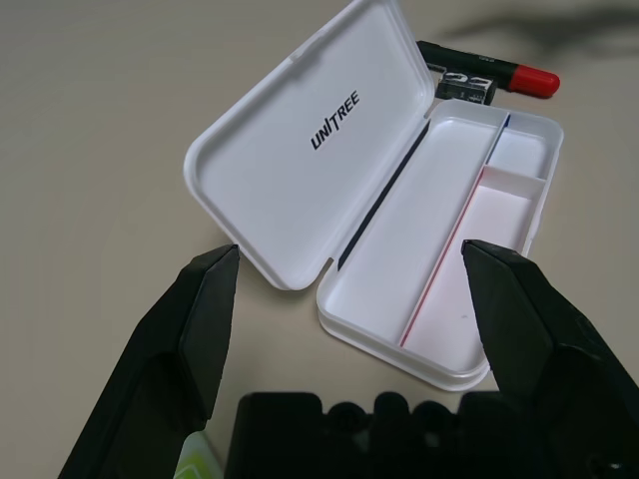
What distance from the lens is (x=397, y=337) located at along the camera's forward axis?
0.192 meters

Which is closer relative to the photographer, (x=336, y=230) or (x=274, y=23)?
(x=336, y=230)

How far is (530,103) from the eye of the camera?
0.308m

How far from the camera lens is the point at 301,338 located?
197mm

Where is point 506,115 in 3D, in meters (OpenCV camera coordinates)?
(0.130, -0.089, 0.275)

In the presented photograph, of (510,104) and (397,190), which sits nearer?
(397,190)

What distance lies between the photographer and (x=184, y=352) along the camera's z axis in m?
0.079

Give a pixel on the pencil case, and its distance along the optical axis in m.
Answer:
(329,170), 0.224 m

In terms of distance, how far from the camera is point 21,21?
1.698 ft

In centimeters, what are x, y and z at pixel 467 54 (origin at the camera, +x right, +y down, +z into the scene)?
(12.4, -16.0, 33.3)

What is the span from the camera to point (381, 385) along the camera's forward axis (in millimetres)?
179

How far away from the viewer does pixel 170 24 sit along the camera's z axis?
0.470 metres

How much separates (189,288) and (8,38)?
1.948ft

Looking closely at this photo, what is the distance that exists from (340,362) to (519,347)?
11.3 centimetres

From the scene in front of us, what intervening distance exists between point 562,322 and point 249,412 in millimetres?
63

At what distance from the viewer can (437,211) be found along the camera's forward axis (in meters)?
0.240

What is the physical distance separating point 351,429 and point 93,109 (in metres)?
0.395
